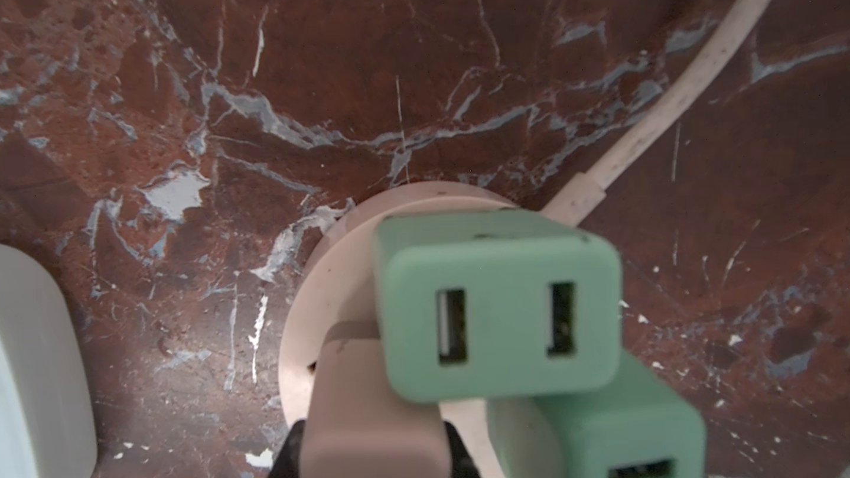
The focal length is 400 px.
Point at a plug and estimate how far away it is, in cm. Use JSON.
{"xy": [495, 286], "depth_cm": 6.6}
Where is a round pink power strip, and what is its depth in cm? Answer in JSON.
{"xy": [337, 288], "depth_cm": 11.3}
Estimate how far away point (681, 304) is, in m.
0.146
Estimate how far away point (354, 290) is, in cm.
11.3
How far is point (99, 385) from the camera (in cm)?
14.8
